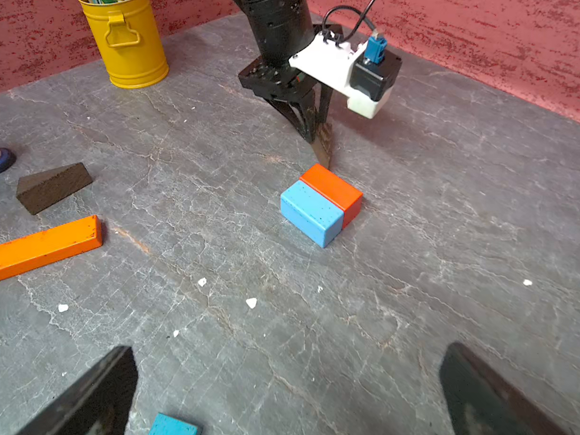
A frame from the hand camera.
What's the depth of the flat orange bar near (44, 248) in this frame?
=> 29.0 cm
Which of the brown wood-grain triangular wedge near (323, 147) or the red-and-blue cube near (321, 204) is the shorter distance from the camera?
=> the red-and-blue cube
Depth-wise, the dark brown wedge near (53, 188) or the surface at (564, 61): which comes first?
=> the dark brown wedge near (53, 188)
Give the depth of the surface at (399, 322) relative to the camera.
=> 27.0 cm
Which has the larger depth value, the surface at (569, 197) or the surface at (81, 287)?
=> the surface at (569, 197)
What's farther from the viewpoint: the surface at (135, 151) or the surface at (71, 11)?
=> the surface at (71, 11)
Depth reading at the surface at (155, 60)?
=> 46.5 cm
